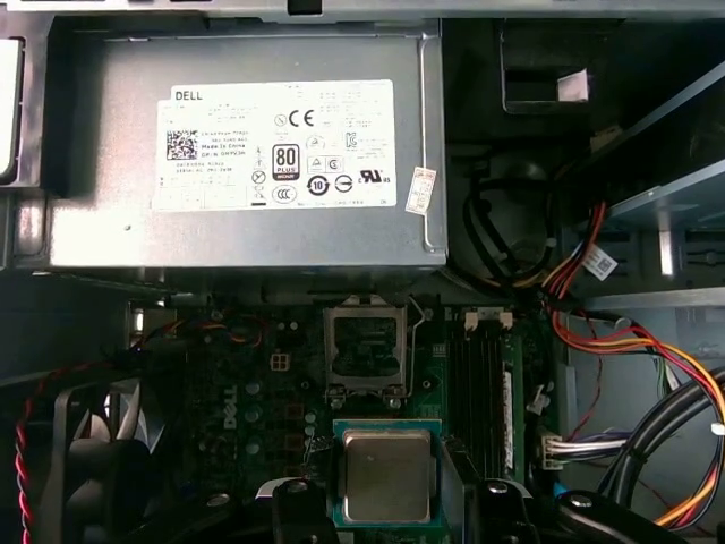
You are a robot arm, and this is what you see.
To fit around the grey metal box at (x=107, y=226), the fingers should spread 8 centimeters.
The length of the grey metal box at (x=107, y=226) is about 12 centimeters.
